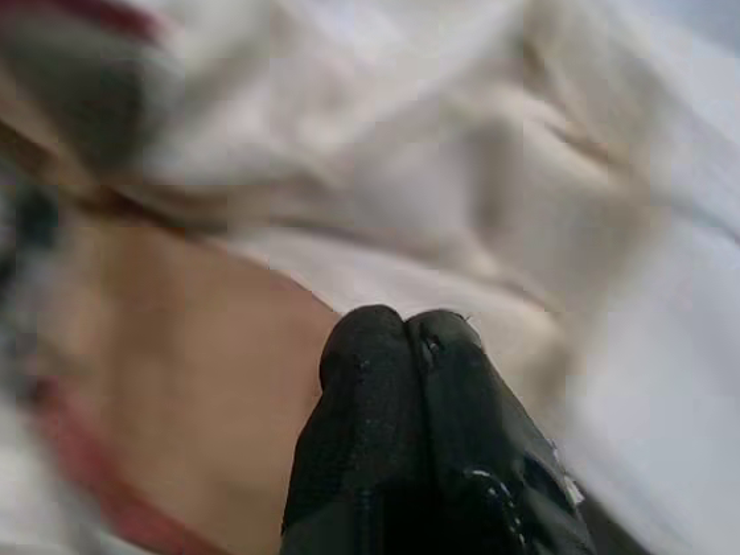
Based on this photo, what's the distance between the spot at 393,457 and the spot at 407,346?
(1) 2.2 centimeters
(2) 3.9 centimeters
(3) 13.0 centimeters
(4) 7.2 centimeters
1
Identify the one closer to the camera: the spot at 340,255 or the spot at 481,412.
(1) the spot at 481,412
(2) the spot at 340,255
1
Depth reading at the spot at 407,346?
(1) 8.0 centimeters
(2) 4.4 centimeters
1
